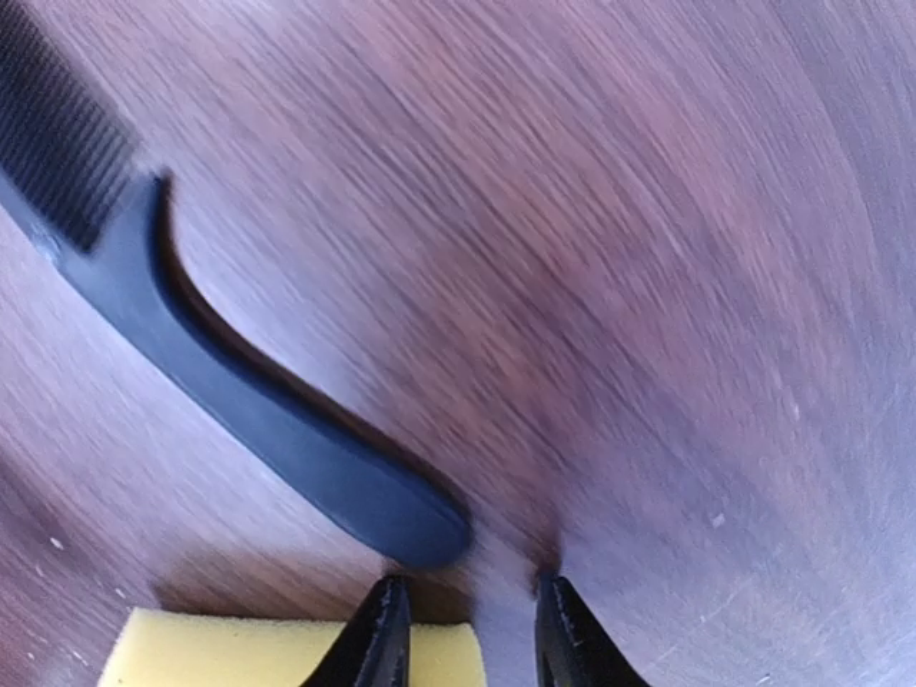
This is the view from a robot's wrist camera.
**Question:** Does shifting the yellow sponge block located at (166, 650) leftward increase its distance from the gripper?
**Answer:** yes

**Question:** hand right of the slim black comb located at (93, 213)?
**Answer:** yes

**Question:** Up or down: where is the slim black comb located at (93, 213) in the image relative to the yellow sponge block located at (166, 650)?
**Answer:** up

